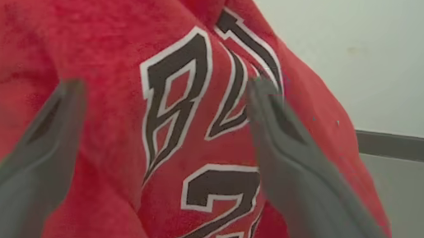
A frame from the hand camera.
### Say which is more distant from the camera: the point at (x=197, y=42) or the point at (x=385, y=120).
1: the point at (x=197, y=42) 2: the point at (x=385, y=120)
2: the point at (x=385, y=120)

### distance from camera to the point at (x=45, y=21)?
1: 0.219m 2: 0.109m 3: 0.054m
2: 0.109m

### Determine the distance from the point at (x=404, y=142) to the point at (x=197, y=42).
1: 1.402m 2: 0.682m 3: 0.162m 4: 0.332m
2: 0.682m

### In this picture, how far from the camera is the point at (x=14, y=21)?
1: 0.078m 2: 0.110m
2: 0.110m

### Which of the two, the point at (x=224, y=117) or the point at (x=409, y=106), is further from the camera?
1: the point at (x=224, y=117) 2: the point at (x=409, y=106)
2: the point at (x=409, y=106)

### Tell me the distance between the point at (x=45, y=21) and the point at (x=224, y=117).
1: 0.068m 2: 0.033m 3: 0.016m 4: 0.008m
1: 0.068m

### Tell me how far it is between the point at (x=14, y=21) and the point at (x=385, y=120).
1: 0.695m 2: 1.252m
1: 0.695m

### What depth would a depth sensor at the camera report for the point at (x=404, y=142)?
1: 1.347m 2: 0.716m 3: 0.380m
2: 0.716m

